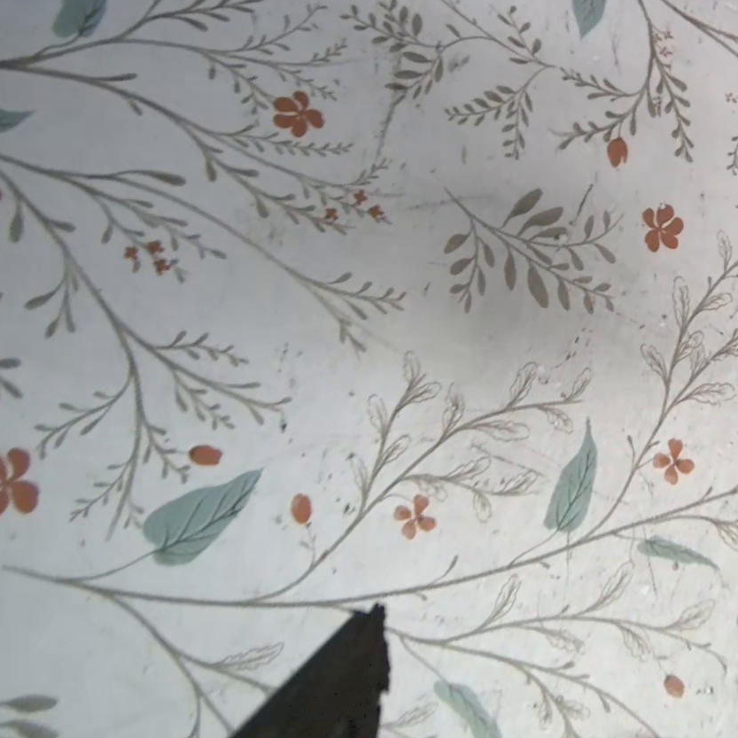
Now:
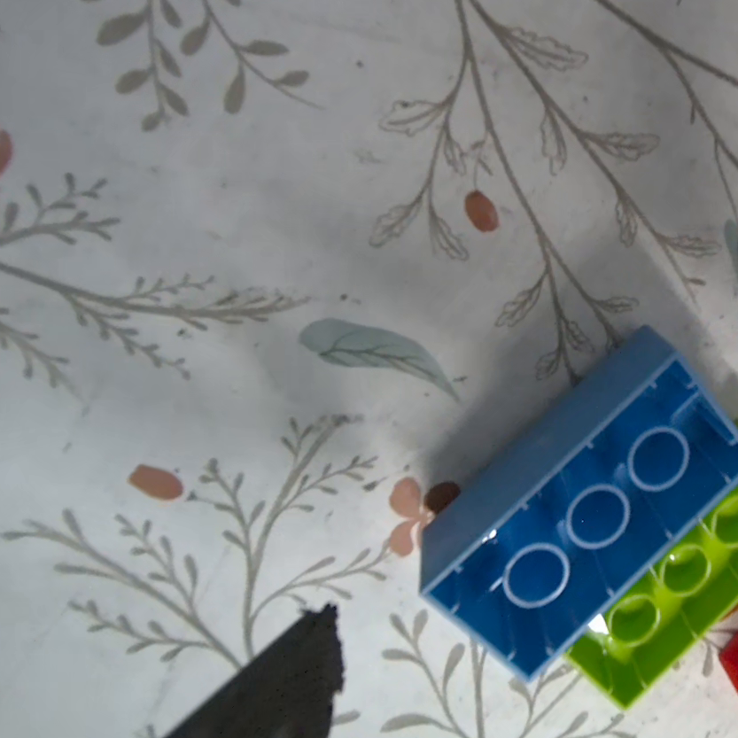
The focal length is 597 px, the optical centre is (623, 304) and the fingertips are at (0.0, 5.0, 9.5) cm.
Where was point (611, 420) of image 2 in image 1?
out of view
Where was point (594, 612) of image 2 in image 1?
out of view
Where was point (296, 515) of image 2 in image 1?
out of view
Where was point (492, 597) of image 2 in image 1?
out of view
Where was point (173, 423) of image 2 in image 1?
out of view
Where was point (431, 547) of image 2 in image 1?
out of view
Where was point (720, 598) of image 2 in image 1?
out of view
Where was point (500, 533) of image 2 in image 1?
out of view
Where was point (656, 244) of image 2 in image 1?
[385, 732]
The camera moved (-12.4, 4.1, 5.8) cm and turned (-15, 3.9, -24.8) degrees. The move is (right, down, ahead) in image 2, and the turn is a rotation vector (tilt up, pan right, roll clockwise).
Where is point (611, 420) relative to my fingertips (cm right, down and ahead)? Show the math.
In image 1: out of view, so can't triangulate
Estimated depth ≈ 11.2 cm
Right of the camera ≈ -0.2 cm
Down from the camera ≈ 2.0 cm
From the fingertips = (right, down, depth) − fingertips = (-0.2, 2.0, 11.2) − (0.0, 5.0, 9.5) = (-0.2, -3.0, 1.7) cm
Between the fingers? no
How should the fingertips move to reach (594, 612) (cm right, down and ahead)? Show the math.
In image 1: out of view, so can't triangulate
Estimated depth ≈ 12.0 cm
Right of the camera ≈ -0.6 cm
Down from the camera ≈ 5.8 cm
From the fingertips = (right, down, depth) − fingertips = (-0.6, 5.8, 12.0) − (0.0, 5.0, 9.5) = (-0.6, 0.8, 2.5) cm
Between the fingers? no
